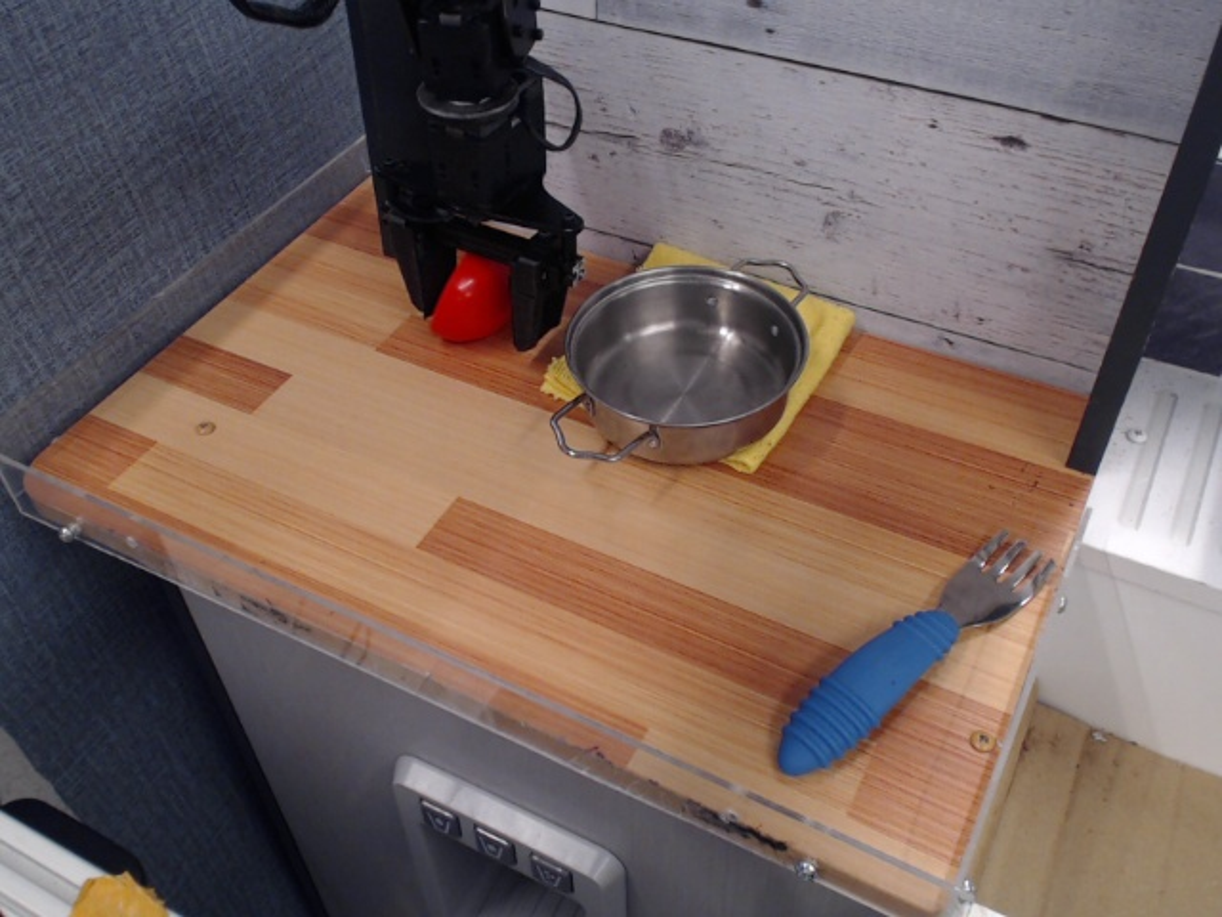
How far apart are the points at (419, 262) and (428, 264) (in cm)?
0.8
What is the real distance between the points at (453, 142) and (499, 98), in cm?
2.8
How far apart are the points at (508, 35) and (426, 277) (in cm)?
12.7
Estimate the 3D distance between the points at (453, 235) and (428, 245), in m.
0.03
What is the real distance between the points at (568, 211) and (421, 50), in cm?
8.5
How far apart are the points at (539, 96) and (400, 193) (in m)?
0.08
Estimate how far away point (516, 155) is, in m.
0.49
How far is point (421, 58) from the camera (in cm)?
46.0
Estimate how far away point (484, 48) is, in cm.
43.9
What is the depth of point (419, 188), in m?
0.50
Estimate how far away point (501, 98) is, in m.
0.46
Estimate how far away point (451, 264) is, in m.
0.55
